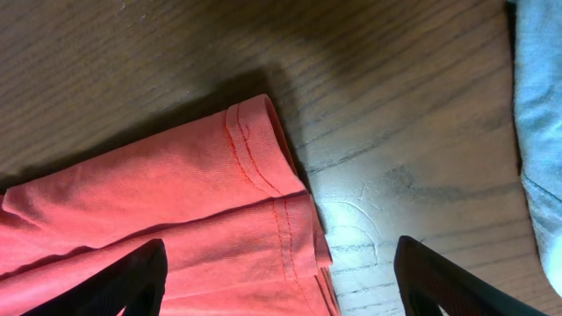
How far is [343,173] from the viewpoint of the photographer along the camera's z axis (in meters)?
0.152

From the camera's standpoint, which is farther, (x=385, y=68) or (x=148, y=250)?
(x=385, y=68)

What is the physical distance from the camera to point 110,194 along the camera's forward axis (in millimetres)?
140

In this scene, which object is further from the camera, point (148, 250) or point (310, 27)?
point (310, 27)

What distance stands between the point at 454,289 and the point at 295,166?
3.78 inches

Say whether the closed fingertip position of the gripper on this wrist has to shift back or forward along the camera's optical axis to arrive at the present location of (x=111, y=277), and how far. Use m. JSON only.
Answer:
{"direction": "back", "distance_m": 0.027}

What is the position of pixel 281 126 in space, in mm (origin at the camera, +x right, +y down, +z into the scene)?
(1, -15, 139)

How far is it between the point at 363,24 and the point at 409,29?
0.020 meters

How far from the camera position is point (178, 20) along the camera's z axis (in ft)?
0.412

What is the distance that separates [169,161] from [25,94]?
86mm

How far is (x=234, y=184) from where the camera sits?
13.6cm

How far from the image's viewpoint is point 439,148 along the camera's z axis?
0.144m

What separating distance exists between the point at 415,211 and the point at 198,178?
119 mm

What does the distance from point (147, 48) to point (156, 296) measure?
105 mm

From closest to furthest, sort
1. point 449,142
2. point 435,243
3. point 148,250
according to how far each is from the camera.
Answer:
point 148,250 < point 449,142 < point 435,243

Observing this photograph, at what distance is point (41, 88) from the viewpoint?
0.463 feet

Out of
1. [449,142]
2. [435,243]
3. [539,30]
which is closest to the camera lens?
[539,30]

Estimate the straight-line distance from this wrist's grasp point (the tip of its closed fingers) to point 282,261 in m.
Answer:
0.069

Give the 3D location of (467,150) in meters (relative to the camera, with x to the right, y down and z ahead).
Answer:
(0.096, -0.003, 0.143)

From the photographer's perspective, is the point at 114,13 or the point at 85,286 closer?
the point at 85,286

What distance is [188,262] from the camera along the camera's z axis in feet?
0.543

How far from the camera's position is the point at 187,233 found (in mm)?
157

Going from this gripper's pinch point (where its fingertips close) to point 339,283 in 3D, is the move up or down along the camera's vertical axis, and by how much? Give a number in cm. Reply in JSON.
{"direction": "down", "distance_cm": 4.7}

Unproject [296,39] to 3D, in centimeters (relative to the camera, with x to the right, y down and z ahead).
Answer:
(0.8, -5.2, 12.7)

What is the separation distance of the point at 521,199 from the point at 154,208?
0.195 metres

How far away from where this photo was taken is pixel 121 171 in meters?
0.135

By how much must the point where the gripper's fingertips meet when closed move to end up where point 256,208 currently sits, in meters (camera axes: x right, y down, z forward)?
(-0.011, -0.008, 0.055)
